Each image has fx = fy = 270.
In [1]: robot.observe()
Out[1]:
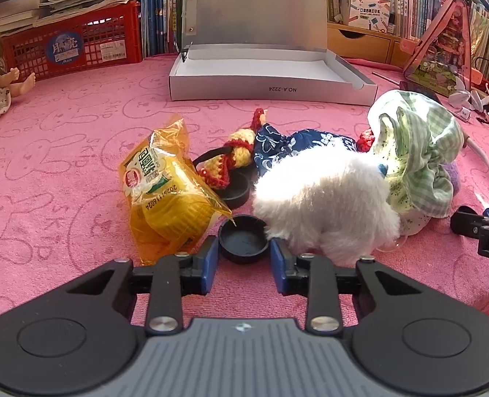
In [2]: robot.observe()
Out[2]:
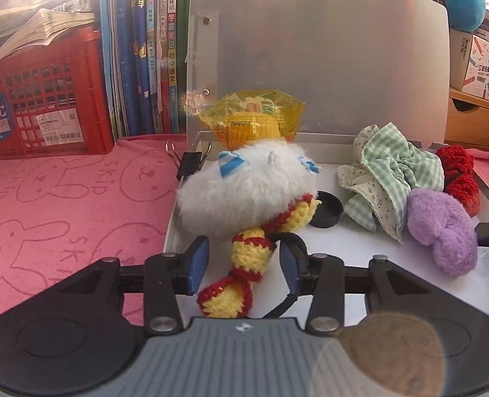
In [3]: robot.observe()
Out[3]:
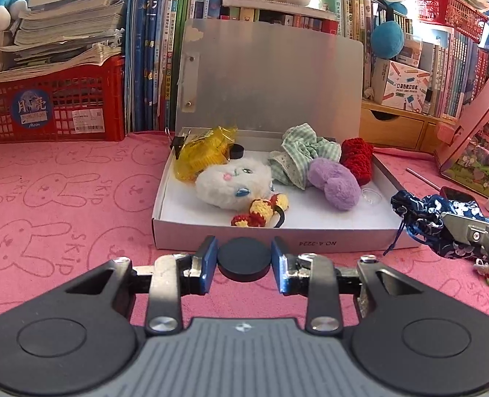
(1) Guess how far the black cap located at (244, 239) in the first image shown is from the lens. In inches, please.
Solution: 6.9 inches
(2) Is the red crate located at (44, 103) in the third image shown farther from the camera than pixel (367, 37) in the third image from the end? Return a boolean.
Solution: false
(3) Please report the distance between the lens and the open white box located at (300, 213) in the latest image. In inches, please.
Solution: 12.2 inches
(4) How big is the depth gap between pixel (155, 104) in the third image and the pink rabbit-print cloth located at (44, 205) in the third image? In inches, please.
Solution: 6.3 inches
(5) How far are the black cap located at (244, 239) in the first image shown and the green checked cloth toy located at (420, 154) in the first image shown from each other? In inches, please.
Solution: 5.3 inches
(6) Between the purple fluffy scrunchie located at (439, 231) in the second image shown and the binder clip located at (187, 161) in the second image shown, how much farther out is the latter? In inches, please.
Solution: 1.9 inches
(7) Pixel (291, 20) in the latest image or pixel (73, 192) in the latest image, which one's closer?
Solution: pixel (73, 192) in the latest image
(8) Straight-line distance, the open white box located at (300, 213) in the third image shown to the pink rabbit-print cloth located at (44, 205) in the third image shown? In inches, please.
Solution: 12.0 inches
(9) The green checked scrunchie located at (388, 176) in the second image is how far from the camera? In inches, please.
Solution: 7.6 inches
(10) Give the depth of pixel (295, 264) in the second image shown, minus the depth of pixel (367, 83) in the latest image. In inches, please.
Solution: -15.9 inches
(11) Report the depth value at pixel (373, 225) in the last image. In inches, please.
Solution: 11.9 inches
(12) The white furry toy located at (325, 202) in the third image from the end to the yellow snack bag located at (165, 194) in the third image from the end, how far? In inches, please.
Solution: 3.6 inches
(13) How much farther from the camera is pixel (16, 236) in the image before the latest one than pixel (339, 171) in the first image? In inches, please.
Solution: 1.0 inches
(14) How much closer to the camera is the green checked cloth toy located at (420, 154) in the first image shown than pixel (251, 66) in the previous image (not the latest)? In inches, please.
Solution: 3.7 inches
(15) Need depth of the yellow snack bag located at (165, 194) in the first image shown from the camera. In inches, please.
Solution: 5.5 inches
